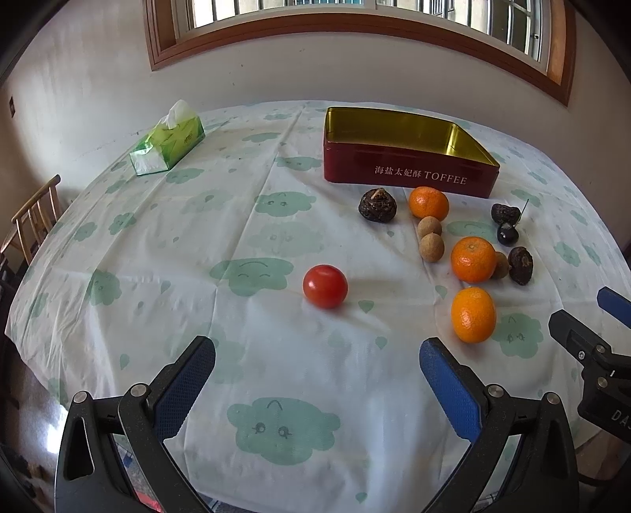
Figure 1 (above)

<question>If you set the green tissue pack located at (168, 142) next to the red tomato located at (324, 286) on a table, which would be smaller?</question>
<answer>The red tomato.</answer>
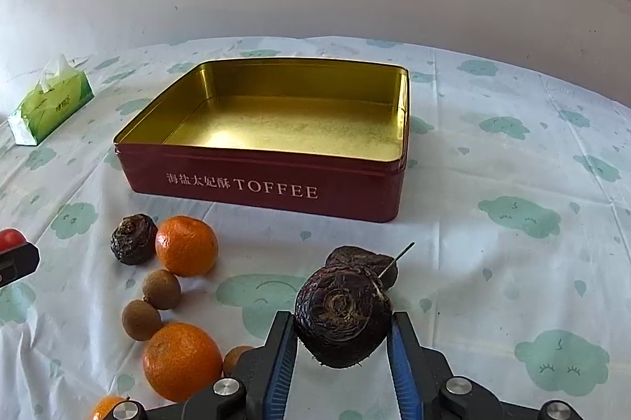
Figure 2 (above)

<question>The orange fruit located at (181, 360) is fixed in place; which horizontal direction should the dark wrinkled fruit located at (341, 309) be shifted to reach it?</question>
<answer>Left.</answer>
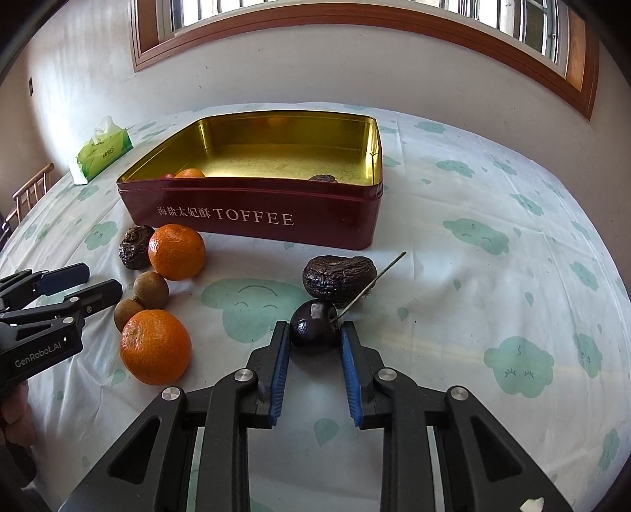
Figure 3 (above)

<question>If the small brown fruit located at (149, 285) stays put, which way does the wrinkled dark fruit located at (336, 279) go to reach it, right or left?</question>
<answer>Left.</answer>
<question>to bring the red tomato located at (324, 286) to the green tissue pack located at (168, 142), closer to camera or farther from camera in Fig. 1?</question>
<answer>Farther.</answer>
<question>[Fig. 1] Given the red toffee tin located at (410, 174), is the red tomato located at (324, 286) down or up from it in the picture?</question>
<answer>Down.</answer>
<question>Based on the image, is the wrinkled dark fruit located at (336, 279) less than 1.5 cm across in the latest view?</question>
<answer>No.</answer>
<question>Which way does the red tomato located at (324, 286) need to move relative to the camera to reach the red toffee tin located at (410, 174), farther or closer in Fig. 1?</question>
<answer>Farther.</answer>
